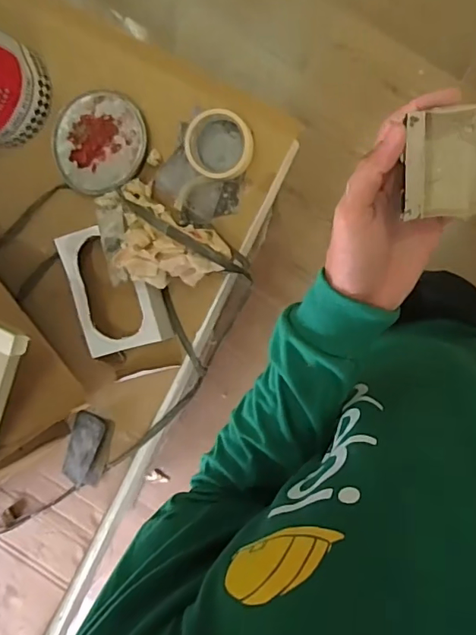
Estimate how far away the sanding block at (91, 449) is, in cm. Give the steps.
Edges: (93, 412), (78, 488)
Actual size: about 12.4 cm
Size in the image = sqrt((93 - 78)^2 + (488 - 412)^2) = 77 px
Focal length: about 510 px
Distance = focal length * actual size / size in the image = 510 * 12.4 / 77 = 82.1 cm
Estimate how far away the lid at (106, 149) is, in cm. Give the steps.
Edges: (100, 90), (100, 195)
Actual size: about 15.9 cm
Size in the image = 195 - 90 = 105 px
Distance = focal length * actual size / size in the image = 510 * 15.9 / 105 = 77.2 cm
